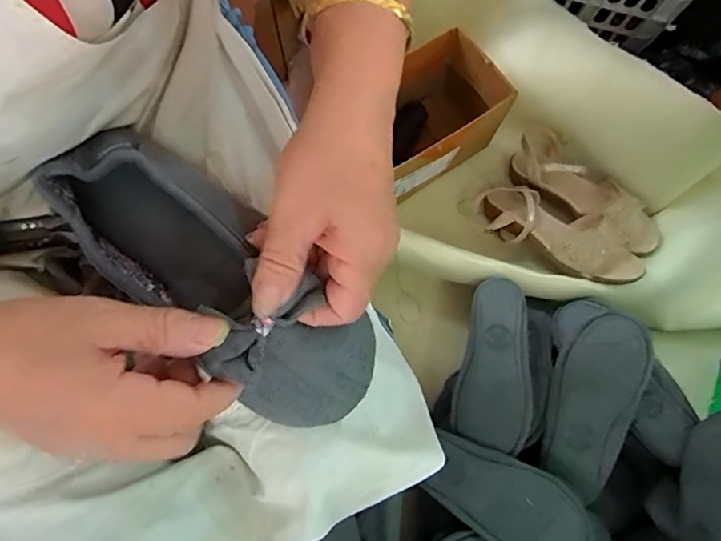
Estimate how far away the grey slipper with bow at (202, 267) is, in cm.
29.3
